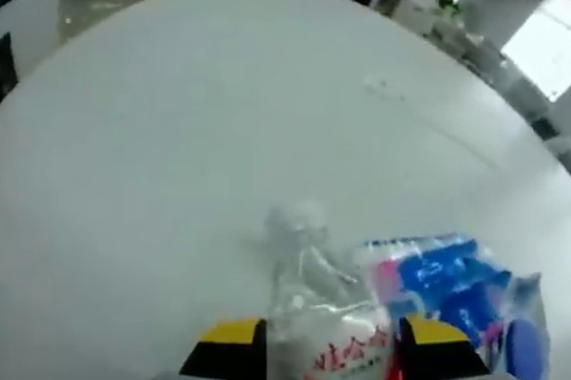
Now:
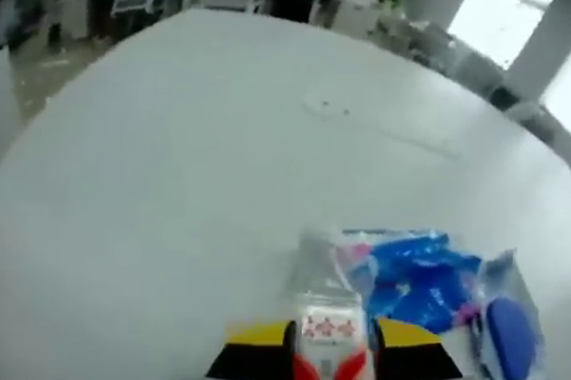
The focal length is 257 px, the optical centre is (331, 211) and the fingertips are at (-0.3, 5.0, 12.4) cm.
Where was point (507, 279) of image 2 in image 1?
[531, 301]
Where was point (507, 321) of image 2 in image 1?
[523, 344]
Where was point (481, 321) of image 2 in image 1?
[501, 339]
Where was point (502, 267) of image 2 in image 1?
[529, 288]
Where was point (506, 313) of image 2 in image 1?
[524, 335]
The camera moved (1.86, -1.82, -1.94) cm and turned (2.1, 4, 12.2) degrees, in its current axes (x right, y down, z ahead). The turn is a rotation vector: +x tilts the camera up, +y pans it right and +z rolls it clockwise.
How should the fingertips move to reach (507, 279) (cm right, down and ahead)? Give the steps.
Match in image 1: (531, 301)
Lens distortion: too large to triangulate
Estimated depth ≈ 25.1 cm
Right of the camera ≈ 21.5 cm
Down from the camera ≈ 8.3 cm
From the fingertips = (right, down, depth) - fingertips = (21.5, 8.3, 25.1) - (-0.3, 5.0, 12.4) = (21.8, 3.3, 12.7) cm
Would the fingertips close on that exact spot? no
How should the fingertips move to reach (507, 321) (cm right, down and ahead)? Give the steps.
Match in image 1: (523, 344)
Lens distortion: too large to triangulate
Estimated depth ≈ 21.5 cm
Right of the camera ≈ 19.5 cm
Down from the camera ≈ 12.2 cm
From the fingertips = (right, down, depth) - fingertips = (19.5, 12.2, 21.5) - (-0.3, 5.0, 12.4) = (19.8, 7.2, 9.1) cm
Would the fingertips close on that exact spot? no
